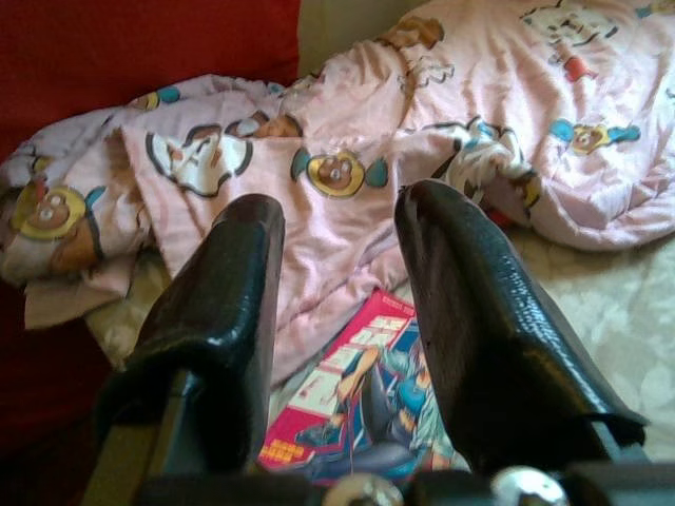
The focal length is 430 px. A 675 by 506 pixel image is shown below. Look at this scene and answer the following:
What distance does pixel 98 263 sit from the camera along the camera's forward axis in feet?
1.688

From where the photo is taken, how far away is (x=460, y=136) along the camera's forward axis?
0.510 m

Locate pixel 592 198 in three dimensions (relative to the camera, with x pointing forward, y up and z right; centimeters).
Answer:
(47.8, 5.6, 29.2)

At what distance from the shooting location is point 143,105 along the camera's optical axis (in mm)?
691

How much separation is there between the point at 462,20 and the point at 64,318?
942 millimetres

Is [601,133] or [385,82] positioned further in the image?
[385,82]

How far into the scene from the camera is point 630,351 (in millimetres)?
402

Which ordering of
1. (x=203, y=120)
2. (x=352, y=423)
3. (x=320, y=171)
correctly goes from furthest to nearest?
(x=203, y=120) → (x=320, y=171) → (x=352, y=423)

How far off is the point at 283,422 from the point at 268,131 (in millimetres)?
463

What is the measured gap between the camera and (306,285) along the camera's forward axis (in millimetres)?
467

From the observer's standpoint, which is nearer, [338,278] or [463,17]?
[338,278]

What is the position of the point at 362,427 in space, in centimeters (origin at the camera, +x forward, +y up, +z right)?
(37.0, -15.8, 2.3)

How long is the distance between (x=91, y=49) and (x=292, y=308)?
0.490m

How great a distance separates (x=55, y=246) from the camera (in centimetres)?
50.1

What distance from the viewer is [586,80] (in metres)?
0.709

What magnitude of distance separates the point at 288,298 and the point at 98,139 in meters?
0.359

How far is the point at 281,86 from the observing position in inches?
35.79

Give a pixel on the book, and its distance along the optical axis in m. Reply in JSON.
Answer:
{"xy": [359, 405], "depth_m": 0.383}
